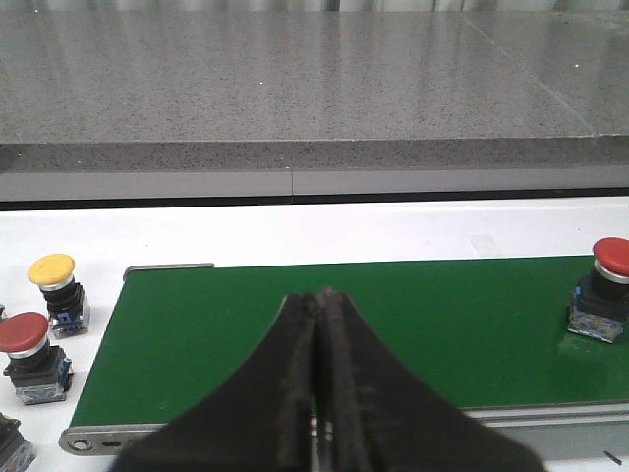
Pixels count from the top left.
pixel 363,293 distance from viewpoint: 40.9 cm
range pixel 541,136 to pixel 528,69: 25.9 cm
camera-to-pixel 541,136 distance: 59.7 cm
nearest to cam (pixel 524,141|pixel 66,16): pixel 524,141
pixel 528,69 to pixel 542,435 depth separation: 45.3 cm
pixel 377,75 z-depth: 76.8 cm
